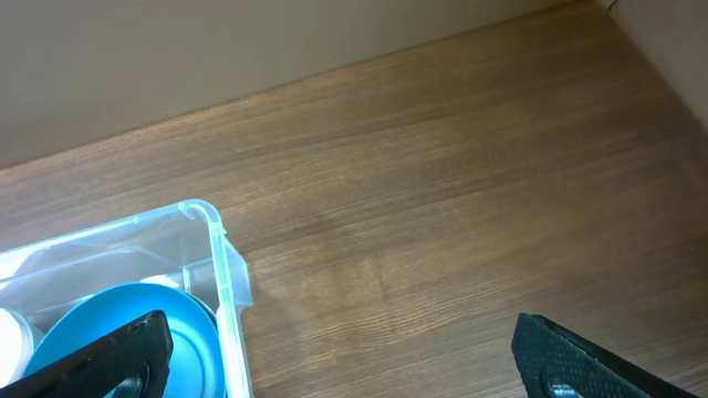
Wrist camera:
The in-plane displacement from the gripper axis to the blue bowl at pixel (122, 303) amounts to 24.0 cm left and 18.3 cm down.
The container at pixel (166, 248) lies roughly 33.9 cm from the fingertips.
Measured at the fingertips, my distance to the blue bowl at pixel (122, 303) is 37.2 cm.
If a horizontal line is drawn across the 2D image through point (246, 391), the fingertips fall above it.
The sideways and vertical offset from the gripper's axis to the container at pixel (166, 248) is 19.4 cm left and 13.2 cm down.
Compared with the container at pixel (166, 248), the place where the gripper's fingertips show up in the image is lower.
